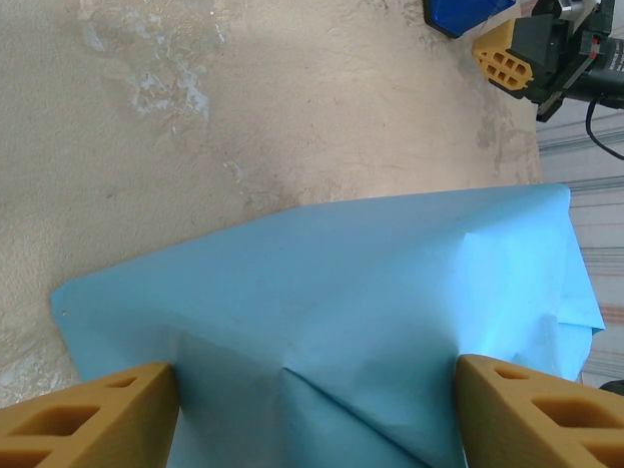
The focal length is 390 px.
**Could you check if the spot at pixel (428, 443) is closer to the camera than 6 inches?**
yes

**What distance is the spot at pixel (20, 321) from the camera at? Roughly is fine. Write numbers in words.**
six inches

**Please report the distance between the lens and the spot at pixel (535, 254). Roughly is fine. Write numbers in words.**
five inches

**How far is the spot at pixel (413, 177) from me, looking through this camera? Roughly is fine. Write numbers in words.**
fourteen inches

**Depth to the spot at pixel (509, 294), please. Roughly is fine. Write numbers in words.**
four inches

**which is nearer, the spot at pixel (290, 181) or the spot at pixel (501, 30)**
the spot at pixel (290, 181)

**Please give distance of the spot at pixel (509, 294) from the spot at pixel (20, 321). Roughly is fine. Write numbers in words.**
seven inches

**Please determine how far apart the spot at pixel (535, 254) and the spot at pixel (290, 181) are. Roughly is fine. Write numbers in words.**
six inches

